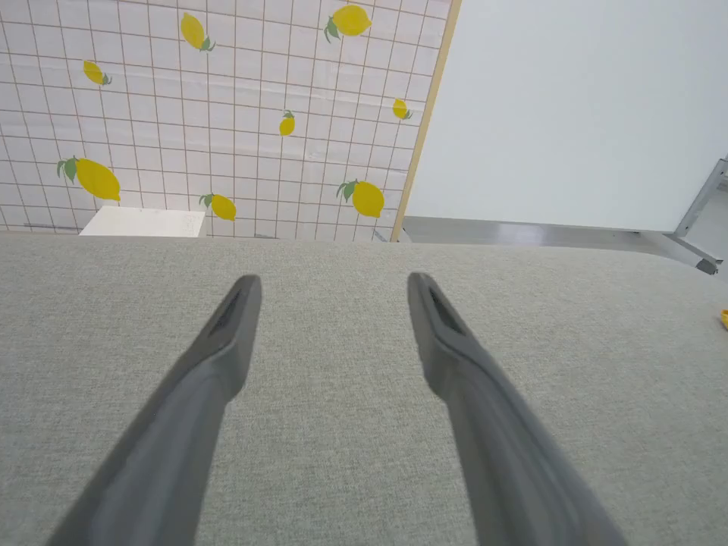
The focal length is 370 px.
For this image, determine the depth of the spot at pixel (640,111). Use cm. about 109.8 cm
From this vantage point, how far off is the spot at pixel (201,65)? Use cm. about 62.2 cm
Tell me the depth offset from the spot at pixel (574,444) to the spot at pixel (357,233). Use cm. about 67.1 cm
